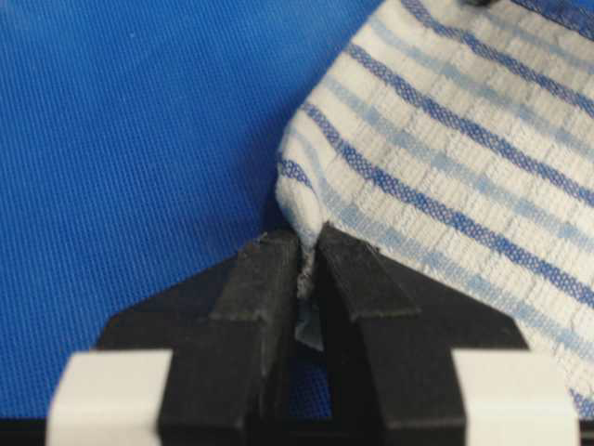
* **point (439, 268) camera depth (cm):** 16.8
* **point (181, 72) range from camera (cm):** 18.0
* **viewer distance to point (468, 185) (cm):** 17.5
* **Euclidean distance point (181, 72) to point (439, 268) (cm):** 9.7
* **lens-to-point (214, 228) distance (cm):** 16.3
